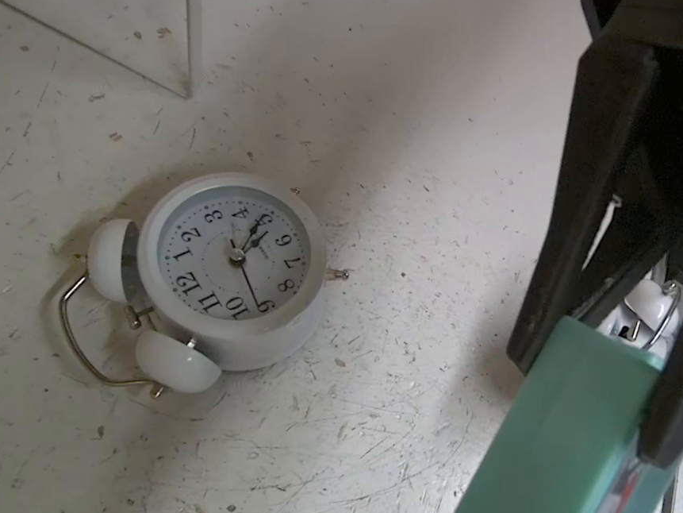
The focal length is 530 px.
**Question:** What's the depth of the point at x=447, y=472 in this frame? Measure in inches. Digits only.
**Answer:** 11

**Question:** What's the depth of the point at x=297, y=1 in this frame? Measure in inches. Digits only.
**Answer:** 16

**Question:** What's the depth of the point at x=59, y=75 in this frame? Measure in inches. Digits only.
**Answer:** 14

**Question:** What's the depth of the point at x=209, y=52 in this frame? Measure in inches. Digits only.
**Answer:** 15

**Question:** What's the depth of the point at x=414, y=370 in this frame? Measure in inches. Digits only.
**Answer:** 12

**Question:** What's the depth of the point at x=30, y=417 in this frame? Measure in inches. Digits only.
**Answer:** 11

